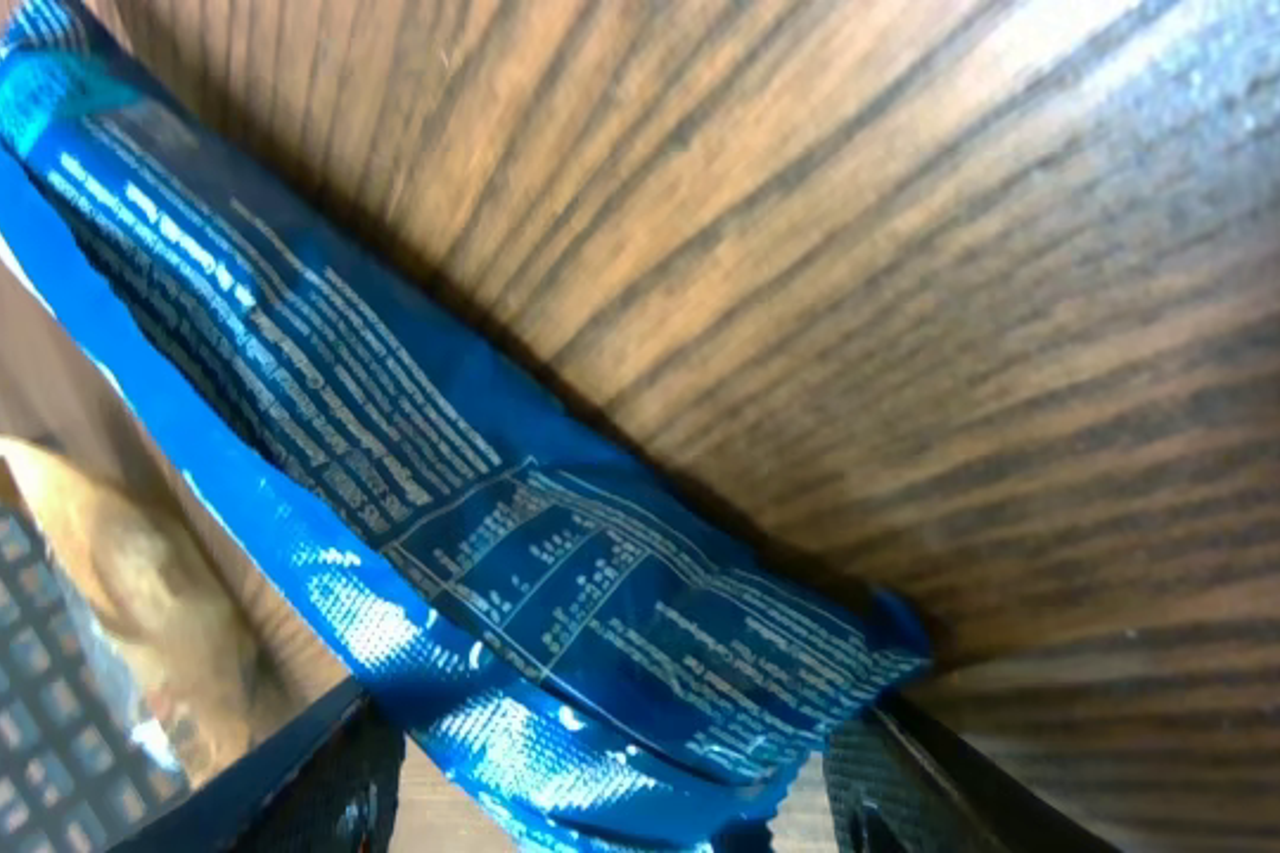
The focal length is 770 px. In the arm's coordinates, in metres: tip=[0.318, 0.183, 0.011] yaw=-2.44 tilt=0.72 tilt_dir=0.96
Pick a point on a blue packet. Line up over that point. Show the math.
Blue packet: pixel (619, 678)
Spot straight below the gripper: (607, 704)
Error right in the image ≈ 0.005 m
Error up in the image ≈ 0.013 m
Image right, in the arm's axes = (cos(yaw), sin(yaw)) = (cos(-2.44), sin(-2.44)) = (-0.764, -0.645)
Image up, in the arm's axes = (-sin(yaw), cos(yaw)) = (0.645, -0.764)
Move = error right · image right + error up · image up = 0.005 · (-0.764, -0.645) + 0.013 · (0.645, -0.764) = (0.005, -0.013) m
Goal = tip + move = (0.318, 0.183) + (0.005, -0.013) = (0.323, 0.170) m
Distance to move = √(0.005² + (-0.013)²) = 0.014 m
Lined up to begin with (within 0.02 m)? 0.014 < 0.02, so yes
